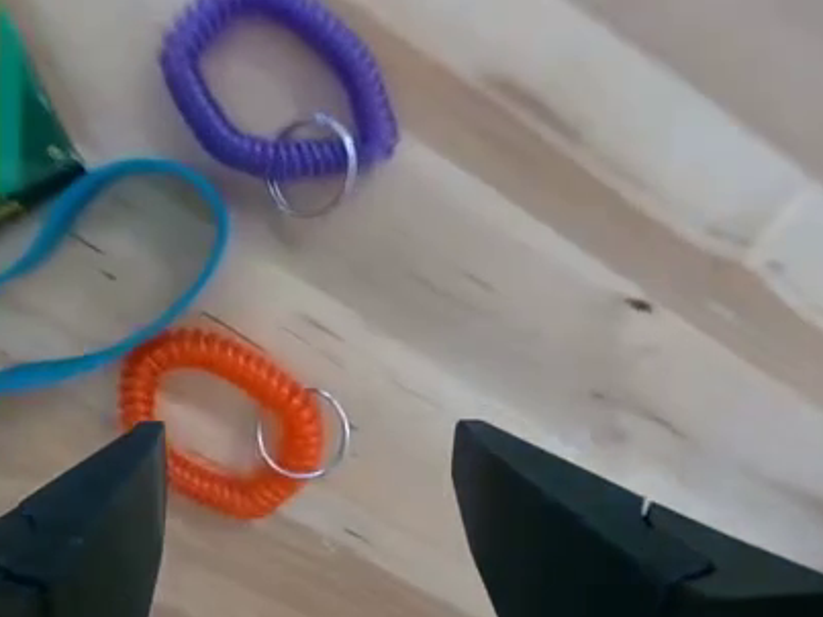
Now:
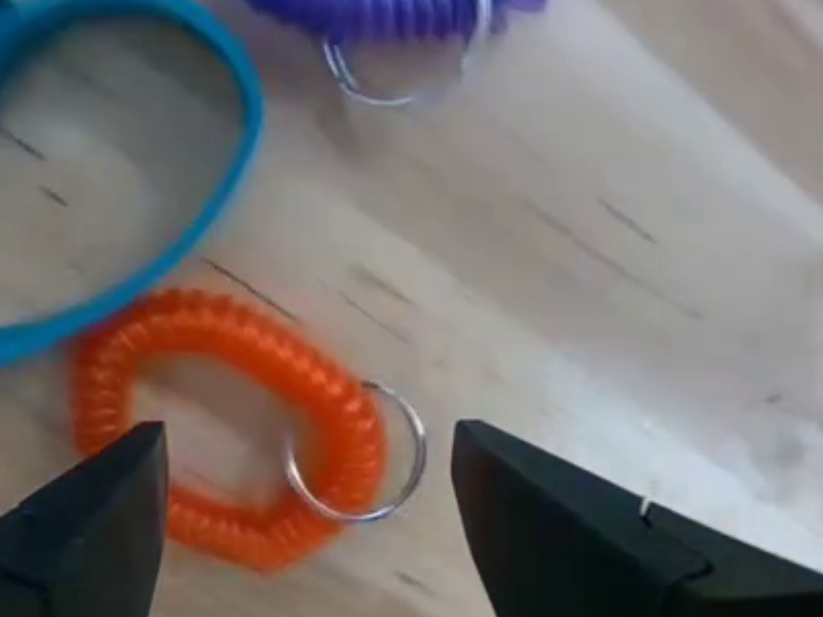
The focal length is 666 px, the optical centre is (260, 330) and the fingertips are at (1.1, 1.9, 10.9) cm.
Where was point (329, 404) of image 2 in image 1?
[285, 403]
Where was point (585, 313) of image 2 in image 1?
[455, 339]
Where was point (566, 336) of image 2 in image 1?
[446, 354]
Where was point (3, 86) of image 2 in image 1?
[79, 214]
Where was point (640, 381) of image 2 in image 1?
[501, 383]
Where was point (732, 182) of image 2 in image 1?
[541, 252]
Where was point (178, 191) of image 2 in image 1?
[182, 269]
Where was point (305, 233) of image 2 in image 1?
[263, 293]
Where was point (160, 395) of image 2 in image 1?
[173, 399]
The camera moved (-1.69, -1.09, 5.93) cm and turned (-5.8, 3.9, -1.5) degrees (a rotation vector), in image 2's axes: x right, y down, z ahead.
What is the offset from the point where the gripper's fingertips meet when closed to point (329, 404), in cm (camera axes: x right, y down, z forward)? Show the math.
Same point in image 1: (285, 403)
Lens distortion: small
Without the rotation = (285, 403) rotated by (5.8, -3.9, 1.5) degrees = (239, 335)
Disparity in x = 239 − 329 = -90 px
Pixels from centre = 239 − 260 = -21 px
Depth = (focal length × move right − pixels from centre × move ahead) / disparity = (666 × (-1.69) − (-21) × 5.93) / (-90) = (-1125.54 − (-124.53)) / (-90) = -1001.01 / (-90) = 11.1 cm
Right of the camera = (x − centre x) × depth / focal length = (329 − 260) × 11.1 / 666 = 1.1 cm
Down from the camera = (y − centre y) × depth / focal length = (404 − 330) × 11.1 / 666 = 1.2 cm
Offset = (right, down, depth) − fingertips = (1.1, 1.2, 11.1) − (1.1, 1.9, 10.9) = (0.0, -0.7, 0.2) cm
Between the fingers? yes
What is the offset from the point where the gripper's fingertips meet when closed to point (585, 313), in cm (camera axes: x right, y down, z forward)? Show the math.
Same point in image 1: (455, 339)
Lens distortion: small
Without the rotation = (455, 339) rotated by (5.8, -3.9, 1.5) degrees = (408, 276)
Disparity in x = 408 − 585 = -177 px
Pixels from centre = 408 − 260 = 148 px
Depth = (focal length × move right − pixels from centre × move ahead) / disparity = (666 × (-1.69) − 148 × 5.93) / (-177) = (-1125.54 − 877.64) / (-177) = -2003.18 / (-177) = 11.3 cm
Right of the camera = (x − centre x) × depth / focal length = (585 − 260) × 11.3 / 666 = 5.5 cm
Down from the camera = (y − centre y) × depth / focal length = (313 − 330) × 11.3 / 666 = -0.3 cm
Offset = (right, down, depth) − fingertips = (5.5, -0.3, 11.3) − (1.1, 1.9, 10.9) = (4.4, -2.2, 0.4) cm
Between the fingers? no
